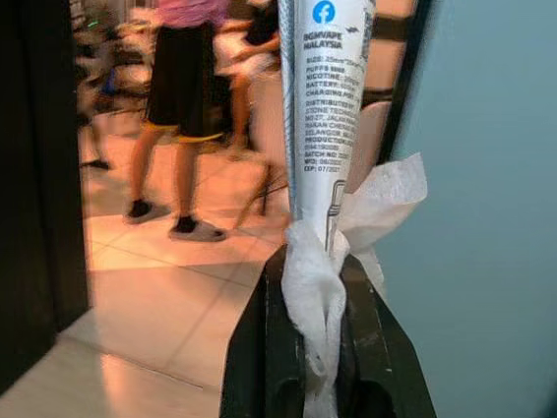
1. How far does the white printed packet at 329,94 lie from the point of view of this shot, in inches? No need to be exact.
In this image, the depth of the white printed packet at 329,94 is roughly 3 in.
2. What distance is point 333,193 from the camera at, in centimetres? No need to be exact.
The range from the camera to point 333,193 is 8 cm.
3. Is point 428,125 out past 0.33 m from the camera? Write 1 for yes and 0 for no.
1
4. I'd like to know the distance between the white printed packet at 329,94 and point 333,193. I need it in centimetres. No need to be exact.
Straight-line distance, the white printed packet at 329,94 to point 333,193: 2 cm.
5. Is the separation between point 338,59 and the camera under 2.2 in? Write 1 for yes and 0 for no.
0
